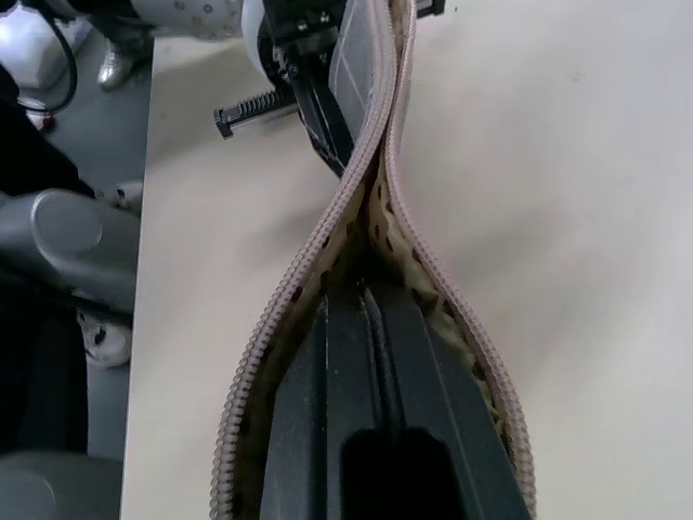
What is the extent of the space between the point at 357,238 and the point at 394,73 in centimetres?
3.9

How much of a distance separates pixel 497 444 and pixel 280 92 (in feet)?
0.609

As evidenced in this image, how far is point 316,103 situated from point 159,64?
194 mm

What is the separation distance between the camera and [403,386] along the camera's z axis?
6.2cm

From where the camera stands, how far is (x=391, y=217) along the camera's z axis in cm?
8.7

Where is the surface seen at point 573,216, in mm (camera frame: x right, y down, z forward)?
(116, -22, 211)

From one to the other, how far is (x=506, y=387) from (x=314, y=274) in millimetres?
40

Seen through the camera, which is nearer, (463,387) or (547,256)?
(463,387)

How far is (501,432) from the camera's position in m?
0.073

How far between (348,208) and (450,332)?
1.24 inches

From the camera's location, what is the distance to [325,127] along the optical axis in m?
0.164

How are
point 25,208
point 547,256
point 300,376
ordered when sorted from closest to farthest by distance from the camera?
1. point 300,376
2. point 547,256
3. point 25,208

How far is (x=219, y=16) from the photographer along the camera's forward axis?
10.35 inches

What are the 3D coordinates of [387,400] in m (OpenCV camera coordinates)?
(0.007, 0.020, 0.062)

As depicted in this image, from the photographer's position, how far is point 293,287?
7.9 cm

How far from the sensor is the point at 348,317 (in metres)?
0.073

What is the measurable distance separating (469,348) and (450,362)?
1.3 centimetres

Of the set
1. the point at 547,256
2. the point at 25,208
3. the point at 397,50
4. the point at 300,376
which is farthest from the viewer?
the point at 25,208

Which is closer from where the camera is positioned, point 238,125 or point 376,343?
point 376,343

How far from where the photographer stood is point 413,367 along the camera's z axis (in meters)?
0.064

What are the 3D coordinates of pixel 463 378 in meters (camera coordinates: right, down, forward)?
(0.019, 0.018, 0.066)

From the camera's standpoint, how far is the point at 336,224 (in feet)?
0.280

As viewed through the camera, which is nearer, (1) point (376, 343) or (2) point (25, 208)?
(1) point (376, 343)
